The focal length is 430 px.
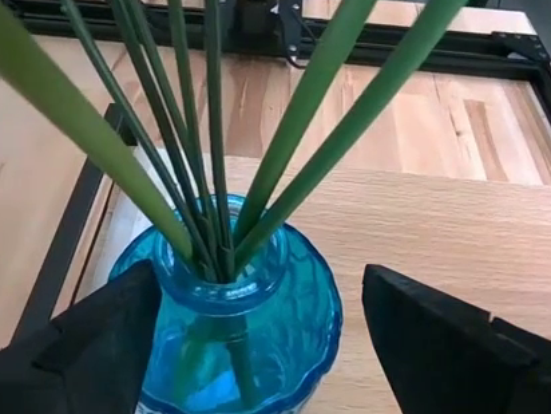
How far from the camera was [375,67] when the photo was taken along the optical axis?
1.932ft

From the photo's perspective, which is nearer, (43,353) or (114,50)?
(43,353)

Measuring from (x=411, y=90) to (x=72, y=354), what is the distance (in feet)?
1.87

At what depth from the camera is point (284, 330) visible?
0.11m

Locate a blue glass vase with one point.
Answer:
(237, 332)

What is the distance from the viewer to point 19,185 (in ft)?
1.35

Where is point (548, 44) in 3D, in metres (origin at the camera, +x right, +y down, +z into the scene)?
(1.391, -0.832, 2.380)

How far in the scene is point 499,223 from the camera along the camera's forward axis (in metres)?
0.25

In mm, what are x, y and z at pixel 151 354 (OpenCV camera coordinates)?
(-30, 35, 101)

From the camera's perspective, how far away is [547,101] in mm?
562

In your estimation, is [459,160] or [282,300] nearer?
[282,300]

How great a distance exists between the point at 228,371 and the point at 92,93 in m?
0.49

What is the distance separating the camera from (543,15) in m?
2.57

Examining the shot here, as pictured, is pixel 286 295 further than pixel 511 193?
No

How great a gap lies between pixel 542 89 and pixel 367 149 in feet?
0.84

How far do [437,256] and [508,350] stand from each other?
0.17m

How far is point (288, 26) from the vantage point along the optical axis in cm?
57.6

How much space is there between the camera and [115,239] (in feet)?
0.71
